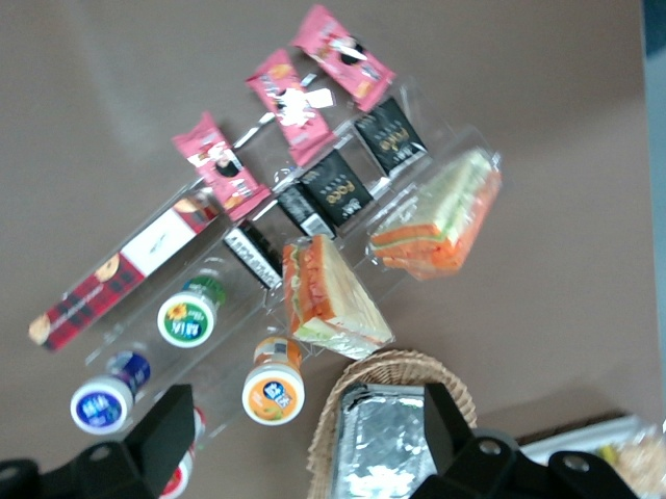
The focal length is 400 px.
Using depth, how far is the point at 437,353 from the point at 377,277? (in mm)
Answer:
159 mm
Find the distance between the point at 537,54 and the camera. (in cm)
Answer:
The camera is 54.5 cm from the point at 537,54.
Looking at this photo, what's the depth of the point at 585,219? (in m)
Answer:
The camera is 0.599 m from the point at 585,219.
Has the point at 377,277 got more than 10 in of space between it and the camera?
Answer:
yep
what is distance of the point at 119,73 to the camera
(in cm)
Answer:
Roughly 50.4 cm.
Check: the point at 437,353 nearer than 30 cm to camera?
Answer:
nope
